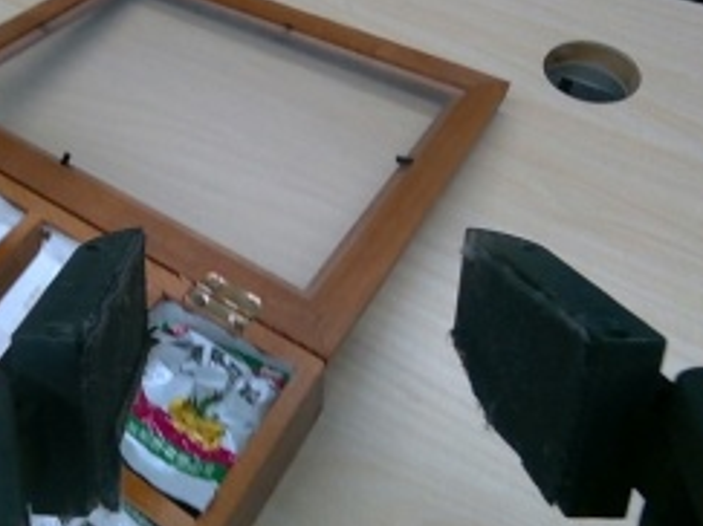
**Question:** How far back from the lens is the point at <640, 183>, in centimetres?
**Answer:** Close to 32.5 centimetres.

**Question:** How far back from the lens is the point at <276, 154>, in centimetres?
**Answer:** Close to 32.3 centimetres.

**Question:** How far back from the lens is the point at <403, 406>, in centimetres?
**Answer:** Close to 26.0 centimetres.

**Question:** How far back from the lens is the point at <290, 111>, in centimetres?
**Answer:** Close to 33.9 centimetres.

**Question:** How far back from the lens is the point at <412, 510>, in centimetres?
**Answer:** Close to 24.1 centimetres.

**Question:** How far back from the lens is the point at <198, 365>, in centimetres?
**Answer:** Close to 21.4 centimetres.

